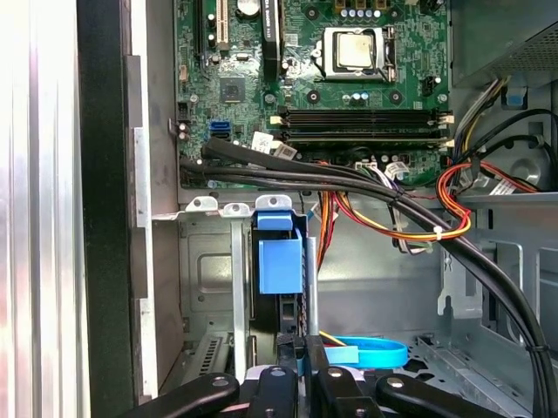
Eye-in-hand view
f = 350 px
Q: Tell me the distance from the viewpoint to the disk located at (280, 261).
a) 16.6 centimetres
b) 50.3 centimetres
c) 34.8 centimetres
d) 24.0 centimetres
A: a
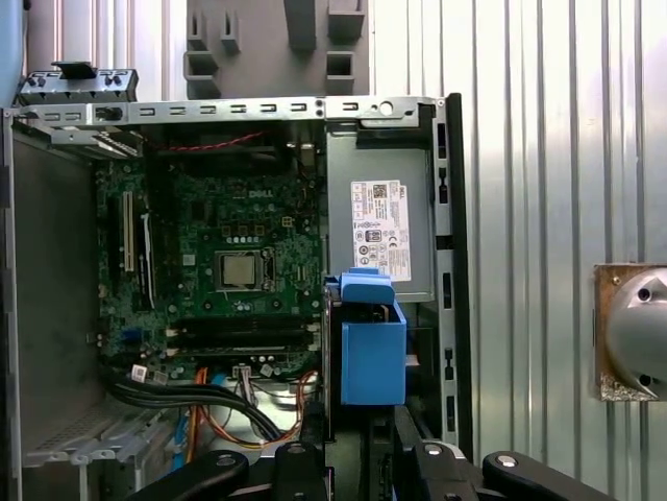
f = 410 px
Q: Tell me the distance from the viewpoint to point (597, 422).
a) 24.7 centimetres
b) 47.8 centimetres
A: b
